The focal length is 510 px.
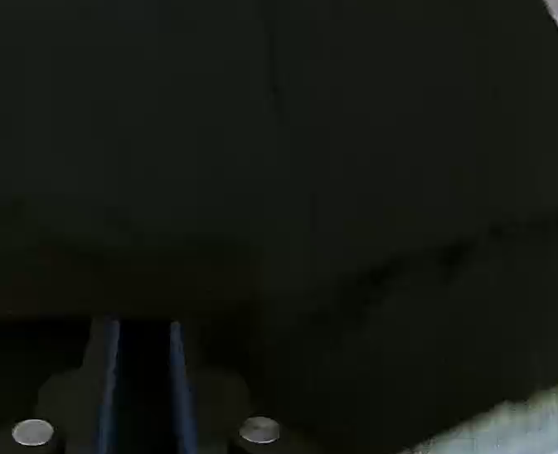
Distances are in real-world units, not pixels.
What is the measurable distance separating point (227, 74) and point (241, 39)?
0.045 ft

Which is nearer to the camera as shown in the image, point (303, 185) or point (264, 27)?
point (303, 185)

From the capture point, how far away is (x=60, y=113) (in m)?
0.152

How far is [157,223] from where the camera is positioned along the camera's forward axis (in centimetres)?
13.2

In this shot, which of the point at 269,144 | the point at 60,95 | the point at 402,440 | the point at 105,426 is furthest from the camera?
the point at 60,95

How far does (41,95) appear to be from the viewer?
158 millimetres

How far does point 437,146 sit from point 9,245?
0.412ft

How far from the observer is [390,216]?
0.407 ft

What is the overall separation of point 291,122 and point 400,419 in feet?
0.263

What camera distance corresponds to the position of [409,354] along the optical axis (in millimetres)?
115

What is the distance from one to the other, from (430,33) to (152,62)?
90mm

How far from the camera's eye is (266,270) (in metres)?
0.122

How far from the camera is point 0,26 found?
17.6 cm

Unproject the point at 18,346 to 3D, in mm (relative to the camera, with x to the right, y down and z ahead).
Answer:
(-72, 35, 127)

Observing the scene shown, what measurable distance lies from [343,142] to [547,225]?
0.061 meters

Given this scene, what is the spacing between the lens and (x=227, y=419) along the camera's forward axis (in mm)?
87

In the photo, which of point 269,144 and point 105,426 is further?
point 269,144

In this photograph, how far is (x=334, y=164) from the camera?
5.11 inches

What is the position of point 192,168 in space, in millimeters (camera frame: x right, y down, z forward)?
(-23, -16, 136)

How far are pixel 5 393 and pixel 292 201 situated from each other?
3.72 inches

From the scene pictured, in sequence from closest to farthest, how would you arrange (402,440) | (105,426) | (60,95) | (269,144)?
1. (105,426)
2. (402,440)
3. (269,144)
4. (60,95)

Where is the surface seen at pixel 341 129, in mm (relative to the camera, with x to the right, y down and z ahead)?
(17, -25, 134)
